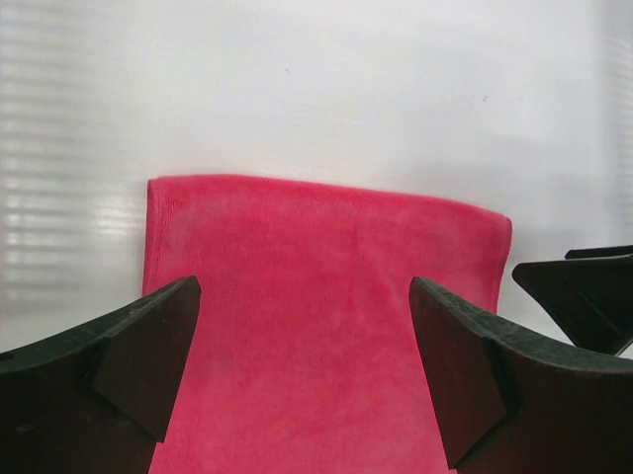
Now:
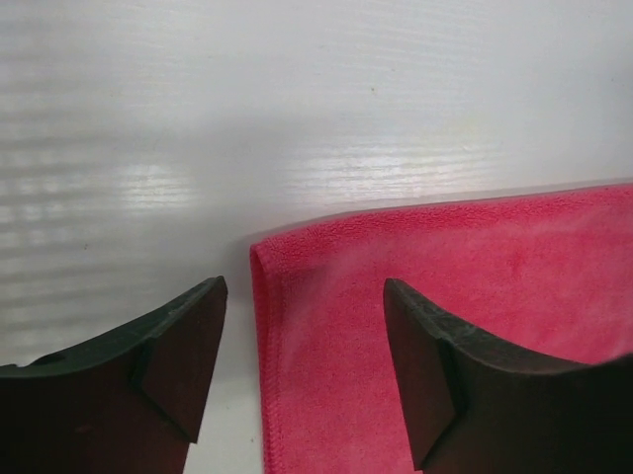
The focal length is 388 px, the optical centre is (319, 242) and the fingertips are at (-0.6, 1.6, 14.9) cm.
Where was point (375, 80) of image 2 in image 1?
[289, 64]
